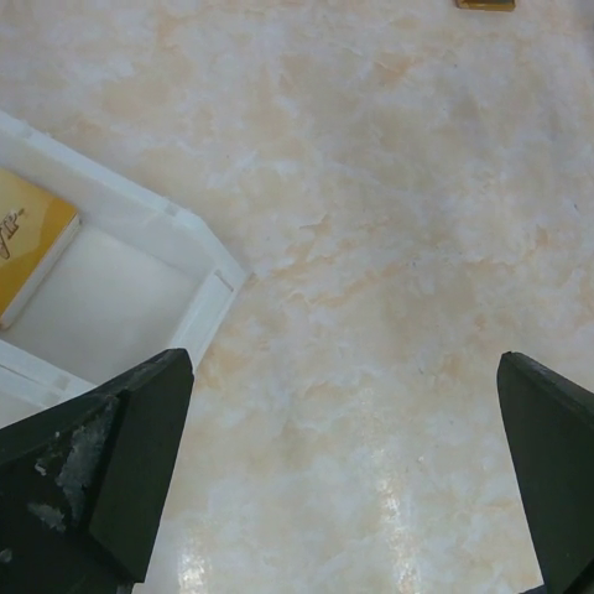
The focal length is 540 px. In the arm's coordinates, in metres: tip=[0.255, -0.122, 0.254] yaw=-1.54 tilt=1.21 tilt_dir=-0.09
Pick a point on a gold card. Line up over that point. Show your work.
Gold card: pixel (12, 229)
Where the gripper would land: (231, 430)
Error right in the picture ≈ -0.146 m
Error up in the picture ≈ 0.114 m
Picture right, in the arm's axes = (cos(yaw), sin(yaw)) = (cos(-1.54), sin(-1.54)) = (0.031, -1.000)
Picture up, in the arm's axes = (-sin(yaw), cos(yaw)) = (1.000, 0.031)
Move = error right × picture right + error up × picture up = -0.146 × (0.031, -1.000) + 0.114 × (1.000, 0.031) = (0.109, 0.150) m
Goal = tip + move = (0.255, -0.122) + (0.109, 0.150) = (0.364, 0.028) m
Distance to move = √(0.109² + 0.150²) = 0.185 m
Lined up already (within 0.02 m)? 0.185 ≥ 0.02, so no
